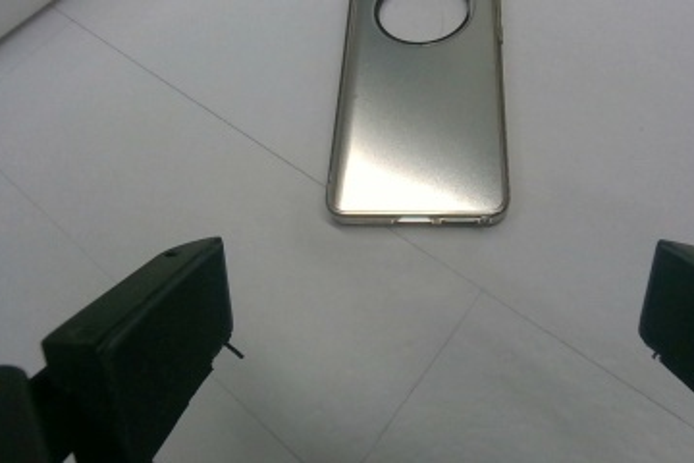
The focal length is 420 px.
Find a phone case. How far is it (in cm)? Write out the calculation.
Position in the image: (421, 110)
Endpoints: (336, 112), (504, 112)
Size in the image = 504 − 336 = 168 px
Actual size ≈ 8.2 cm
Distance = focal length × actual size ÷ size in the image = 420 × 8.2 ÷ 168 = 20.5 cm
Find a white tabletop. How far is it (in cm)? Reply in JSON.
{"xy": [583, 319], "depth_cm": 16.2}
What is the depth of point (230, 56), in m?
0.238
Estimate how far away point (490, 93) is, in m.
0.207
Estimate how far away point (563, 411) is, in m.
0.151
